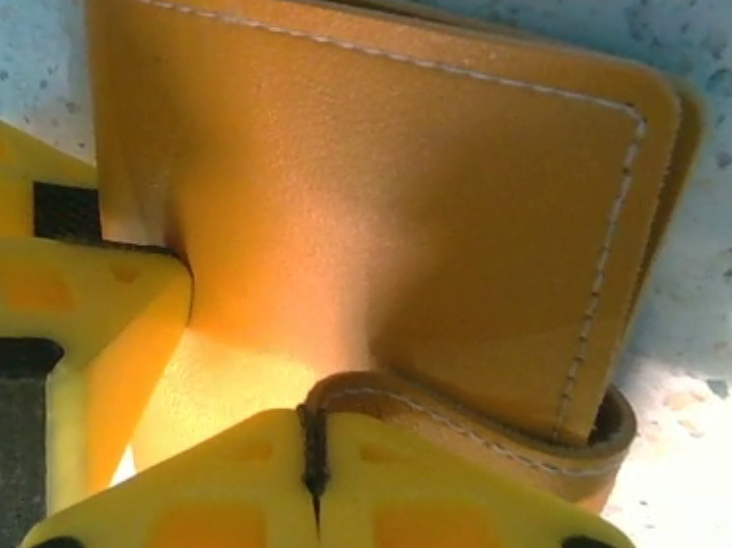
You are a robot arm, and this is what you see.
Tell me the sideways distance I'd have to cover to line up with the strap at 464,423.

1.7 cm right

